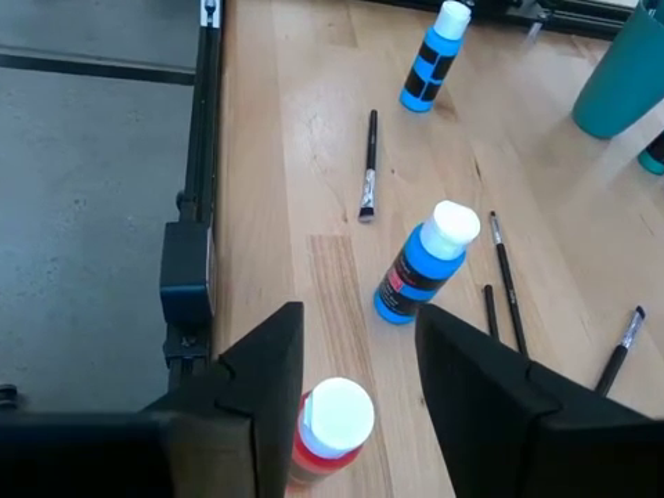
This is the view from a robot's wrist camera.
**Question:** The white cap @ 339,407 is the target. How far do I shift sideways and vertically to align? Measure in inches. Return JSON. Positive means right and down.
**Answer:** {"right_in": -0.2, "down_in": 2.4}

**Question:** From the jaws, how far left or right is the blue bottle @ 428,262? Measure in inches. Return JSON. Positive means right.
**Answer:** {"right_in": 1.9}

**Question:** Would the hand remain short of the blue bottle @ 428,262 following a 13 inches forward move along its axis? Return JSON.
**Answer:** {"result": false}

